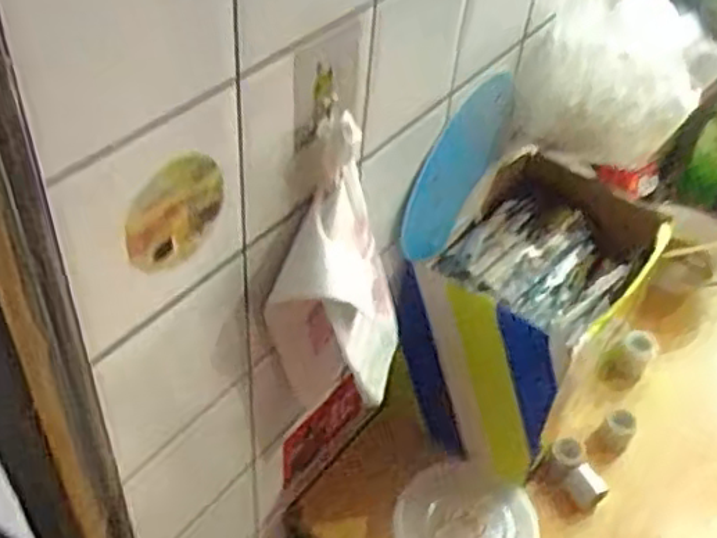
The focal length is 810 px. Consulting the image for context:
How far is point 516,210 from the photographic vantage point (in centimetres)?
101.0

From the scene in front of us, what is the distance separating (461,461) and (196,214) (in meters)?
0.56

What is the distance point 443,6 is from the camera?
712mm

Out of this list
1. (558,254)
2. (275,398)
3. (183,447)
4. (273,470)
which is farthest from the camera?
(558,254)

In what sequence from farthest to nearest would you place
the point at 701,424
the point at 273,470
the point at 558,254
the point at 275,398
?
the point at 701,424 > the point at 558,254 > the point at 273,470 > the point at 275,398

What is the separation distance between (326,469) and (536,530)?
25.7cm

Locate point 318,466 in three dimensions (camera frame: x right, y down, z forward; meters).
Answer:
(-0.048, 0.237, 0.971)

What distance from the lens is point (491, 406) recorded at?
94.9cm

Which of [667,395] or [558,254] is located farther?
[667,395]

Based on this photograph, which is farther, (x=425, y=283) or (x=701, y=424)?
(x=701, y=424)

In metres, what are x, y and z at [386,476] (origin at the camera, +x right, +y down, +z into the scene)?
(0.034, 0.252, 0.981)

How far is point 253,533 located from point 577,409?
482 millimetres

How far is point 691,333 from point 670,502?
12.36 inches

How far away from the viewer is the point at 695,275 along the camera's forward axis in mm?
1263

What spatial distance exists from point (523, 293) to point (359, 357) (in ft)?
0.90

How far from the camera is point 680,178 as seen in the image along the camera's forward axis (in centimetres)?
146.6

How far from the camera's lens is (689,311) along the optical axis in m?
1.25

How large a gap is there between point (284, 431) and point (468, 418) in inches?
9.21

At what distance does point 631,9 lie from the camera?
2.979 feet

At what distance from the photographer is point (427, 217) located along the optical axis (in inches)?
35.78

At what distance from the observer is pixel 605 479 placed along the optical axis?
1.03m

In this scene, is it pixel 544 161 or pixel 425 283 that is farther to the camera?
pixel 544 161

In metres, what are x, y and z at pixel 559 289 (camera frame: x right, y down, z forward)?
(0.240, 0.024, 0.960)
